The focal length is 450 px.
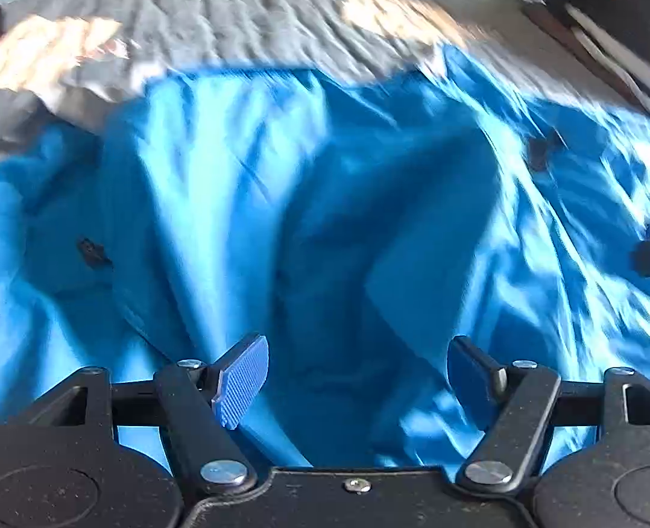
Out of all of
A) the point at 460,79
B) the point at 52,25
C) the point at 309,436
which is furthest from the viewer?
the point at 52,25

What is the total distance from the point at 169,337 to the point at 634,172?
456 mm

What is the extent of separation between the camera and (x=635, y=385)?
7.6 cm

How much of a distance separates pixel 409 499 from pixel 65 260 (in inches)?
9.98

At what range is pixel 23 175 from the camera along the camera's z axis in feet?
0.90

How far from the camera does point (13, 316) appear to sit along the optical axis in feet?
0.69

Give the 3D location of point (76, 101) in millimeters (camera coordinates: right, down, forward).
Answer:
(-180, -112, 270)

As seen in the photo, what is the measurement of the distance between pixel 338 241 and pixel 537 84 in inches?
19.31

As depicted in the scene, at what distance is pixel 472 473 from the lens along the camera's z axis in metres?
0.06

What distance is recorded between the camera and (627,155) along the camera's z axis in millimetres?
379

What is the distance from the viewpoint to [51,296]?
221mm

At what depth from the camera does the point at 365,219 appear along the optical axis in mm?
245

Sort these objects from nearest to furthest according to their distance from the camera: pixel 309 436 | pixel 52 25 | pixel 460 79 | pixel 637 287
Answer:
pixel 309 436 → pixel 637 287 → pixel 460 79 → pixel 52 25

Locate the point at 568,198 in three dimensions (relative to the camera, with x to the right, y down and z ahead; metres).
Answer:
(0.227, -0.059, 0.373)

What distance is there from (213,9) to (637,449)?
0.65 meters

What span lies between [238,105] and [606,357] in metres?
0.30

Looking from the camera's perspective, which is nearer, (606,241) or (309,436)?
(309,436)

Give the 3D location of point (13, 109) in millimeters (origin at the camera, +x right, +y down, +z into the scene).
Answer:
(-325, -151, 362)

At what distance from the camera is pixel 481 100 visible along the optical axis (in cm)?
41.5

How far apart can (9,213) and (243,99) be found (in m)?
0.19

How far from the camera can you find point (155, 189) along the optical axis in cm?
20.4

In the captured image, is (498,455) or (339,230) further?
(339,230)

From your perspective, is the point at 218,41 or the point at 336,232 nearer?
the point at 336,232
